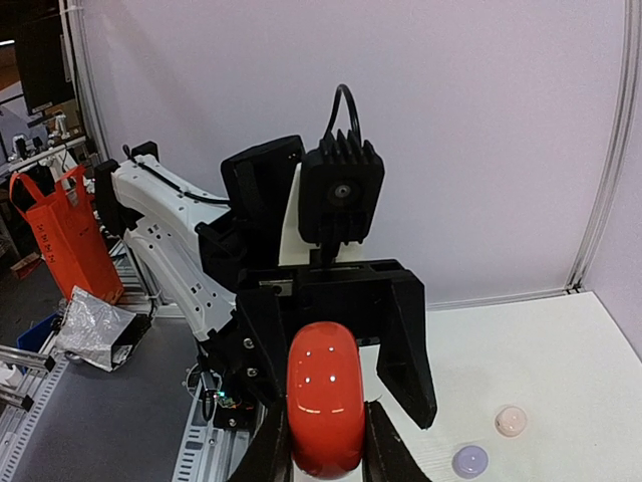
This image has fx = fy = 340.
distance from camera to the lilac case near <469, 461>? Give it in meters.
0.379m.
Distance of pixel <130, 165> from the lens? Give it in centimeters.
38.0cm.
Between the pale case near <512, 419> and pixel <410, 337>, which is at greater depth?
The pale case near <512, 419>.
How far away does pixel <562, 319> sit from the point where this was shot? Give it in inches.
23.2in.
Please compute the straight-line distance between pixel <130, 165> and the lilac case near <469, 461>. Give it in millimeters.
603mm.
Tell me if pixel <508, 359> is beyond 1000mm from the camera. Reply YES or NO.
NO.
